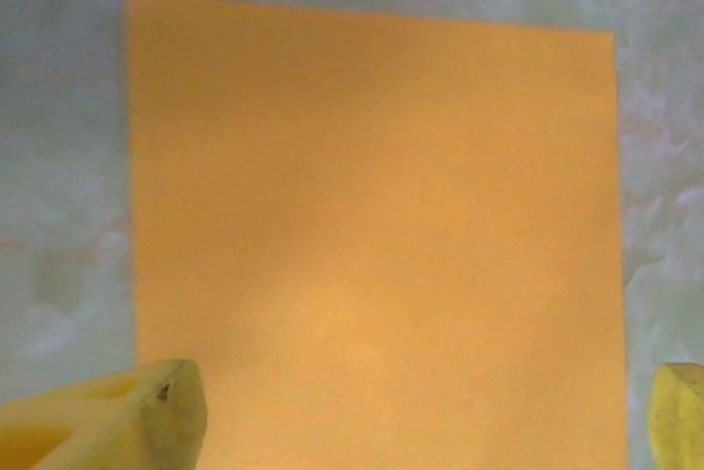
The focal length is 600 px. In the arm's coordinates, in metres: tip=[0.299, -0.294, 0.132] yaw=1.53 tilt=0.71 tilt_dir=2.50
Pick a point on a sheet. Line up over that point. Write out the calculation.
Sheet: at (375, 260)
Going straight down, the gripper lands at: (269, 271)
Error right in the picture ≈ 0.038 m
Error up in the picture ≈ 0.003 m
Picture right, in the arm's axes = (cos(yaw), sin(yaw)) = (cos(1.53), sin(1.53)) = (0.041, 0.999)
Picture up, in the arm's axes = (-sin(yaw), cos(yaw)) = (-0.999, 0.041)
Move = error right × picture right + error up × picture up = 0.038 × (0.041, 0.999) + 0.003 × (-0.999, 0.041) = (-0.001, 0.038) m
Target = tip + move = (0.299, -0.294) + (-0.001, 0.038) = (0.298, -0.256) m
Length of the move = √((-0.001)² + 0.038²) = 0.038 m
Lined up to begin with (within 0.02 m)? 0.038 ≥ 0.02, so no
